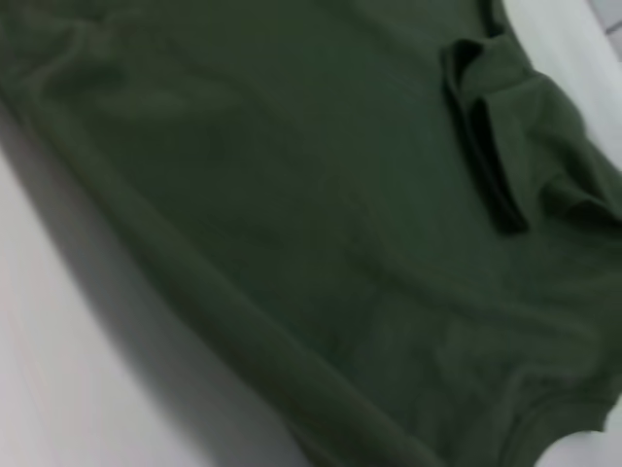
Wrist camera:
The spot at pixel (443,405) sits 12.7 inches from the camera.
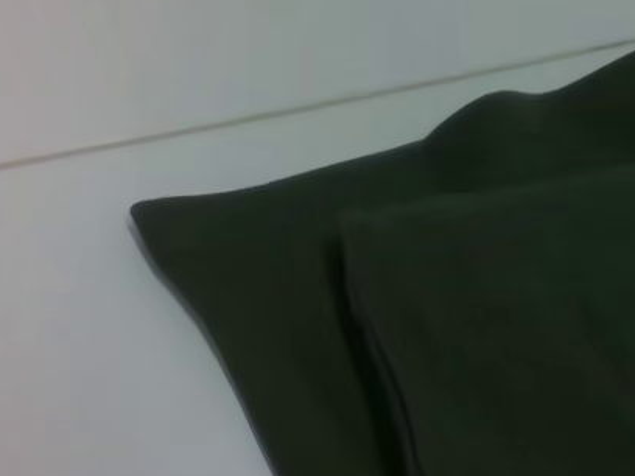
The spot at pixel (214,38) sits 14.5 inches from the camera.
